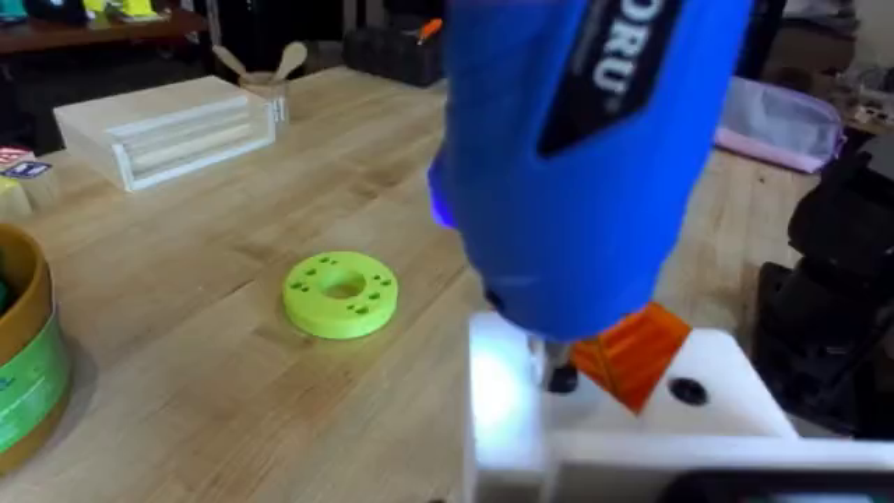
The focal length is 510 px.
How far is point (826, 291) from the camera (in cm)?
37.9
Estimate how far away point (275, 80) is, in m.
0.658
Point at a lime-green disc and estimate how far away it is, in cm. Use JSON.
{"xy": [340, 292], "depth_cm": 41.9}
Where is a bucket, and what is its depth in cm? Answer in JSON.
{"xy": [28, 355], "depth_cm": 26.6}
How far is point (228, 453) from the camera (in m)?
0.305
